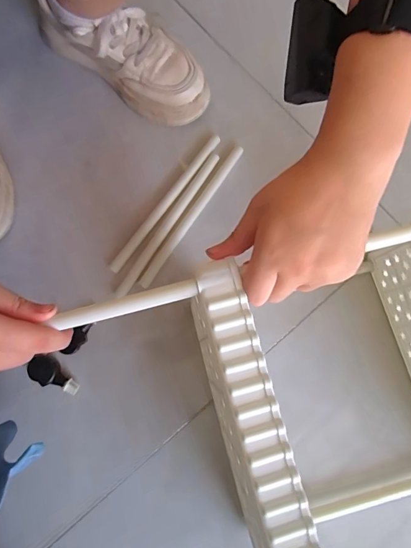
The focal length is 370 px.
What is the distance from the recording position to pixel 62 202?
0.470 meters

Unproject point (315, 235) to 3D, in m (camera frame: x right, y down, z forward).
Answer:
(0.072, -0.025, 0.244)

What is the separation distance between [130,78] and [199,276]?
1.069 feet

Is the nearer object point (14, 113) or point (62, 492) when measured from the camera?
point (62, 492)

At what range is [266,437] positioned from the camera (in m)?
0.251

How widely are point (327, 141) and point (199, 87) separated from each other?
0.946ft

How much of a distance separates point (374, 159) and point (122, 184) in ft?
1.096

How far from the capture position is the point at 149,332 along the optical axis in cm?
46.4

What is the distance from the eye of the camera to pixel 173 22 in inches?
21.35

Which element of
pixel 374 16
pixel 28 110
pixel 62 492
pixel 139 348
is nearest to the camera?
pixel 374 16

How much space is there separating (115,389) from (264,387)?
0.256 m

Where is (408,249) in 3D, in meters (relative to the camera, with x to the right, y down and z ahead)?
(0.211, -0.026, 0.392)

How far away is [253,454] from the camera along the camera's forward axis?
0.248 m

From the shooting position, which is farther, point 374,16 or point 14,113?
point 14,113

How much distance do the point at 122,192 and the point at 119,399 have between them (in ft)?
0.870

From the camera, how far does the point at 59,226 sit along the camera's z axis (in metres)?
0.463

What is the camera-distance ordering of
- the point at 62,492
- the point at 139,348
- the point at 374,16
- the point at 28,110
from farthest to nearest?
the point at 28,110
the point at 139,348
the point at 62,492
the point at 374,16

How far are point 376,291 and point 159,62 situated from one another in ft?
1.300

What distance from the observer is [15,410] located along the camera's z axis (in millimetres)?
404

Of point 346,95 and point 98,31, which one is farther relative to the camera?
point 98,31

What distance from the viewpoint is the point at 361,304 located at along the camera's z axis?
1.586 feet

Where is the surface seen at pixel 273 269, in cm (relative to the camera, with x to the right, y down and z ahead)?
(4.5, -0.3, 24.9)

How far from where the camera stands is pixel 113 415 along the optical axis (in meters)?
0.442
